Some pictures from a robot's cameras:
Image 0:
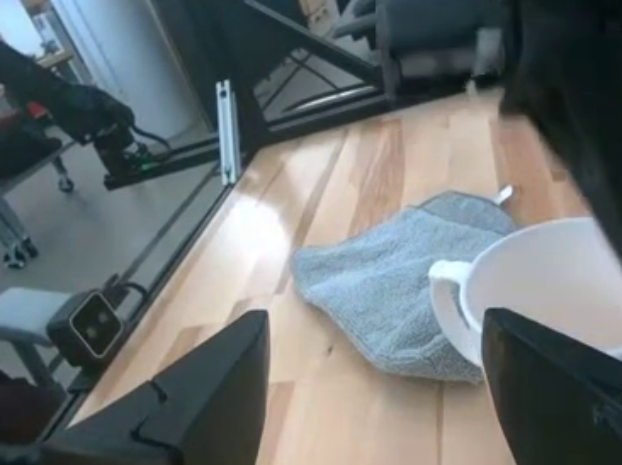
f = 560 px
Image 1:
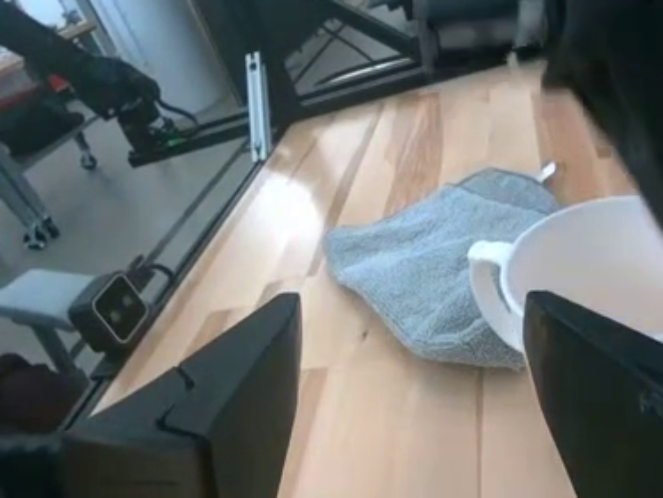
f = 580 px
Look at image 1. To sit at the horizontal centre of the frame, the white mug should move left.
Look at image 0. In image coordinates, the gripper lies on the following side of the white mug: left.
